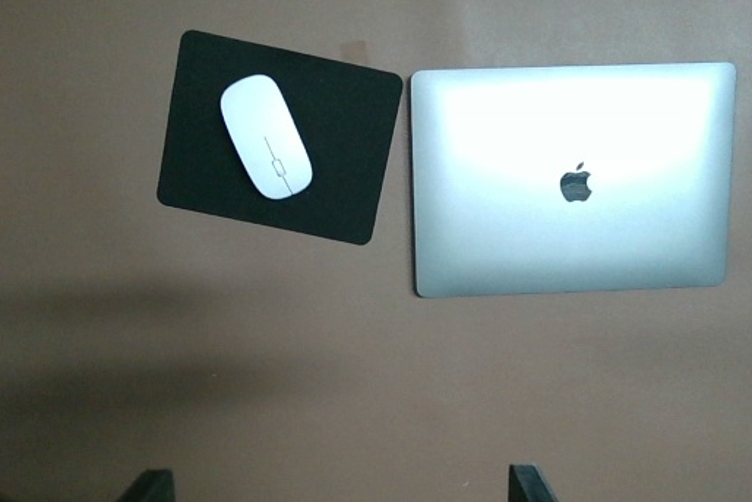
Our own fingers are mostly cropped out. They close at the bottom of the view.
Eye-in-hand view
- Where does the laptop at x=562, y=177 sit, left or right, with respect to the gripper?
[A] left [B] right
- [B] right
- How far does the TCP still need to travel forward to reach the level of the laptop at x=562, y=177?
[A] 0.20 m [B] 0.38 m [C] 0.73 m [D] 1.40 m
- [B] 0.38 m
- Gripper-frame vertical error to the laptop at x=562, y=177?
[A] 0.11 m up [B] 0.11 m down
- [A] 0.11 m up
